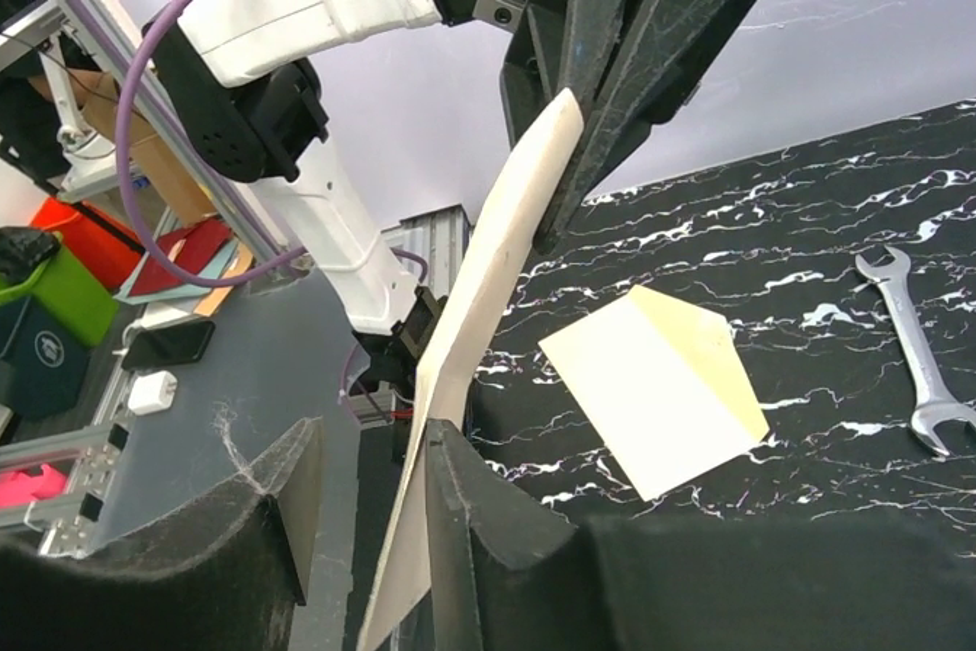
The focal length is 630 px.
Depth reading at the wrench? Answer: About 50.2 centimeters
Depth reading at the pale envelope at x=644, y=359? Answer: About 64.6 centimeters
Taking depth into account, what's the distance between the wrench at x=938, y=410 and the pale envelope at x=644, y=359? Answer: About 23.7 centimeters
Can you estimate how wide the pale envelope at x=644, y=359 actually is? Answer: About 15.6 centimeters
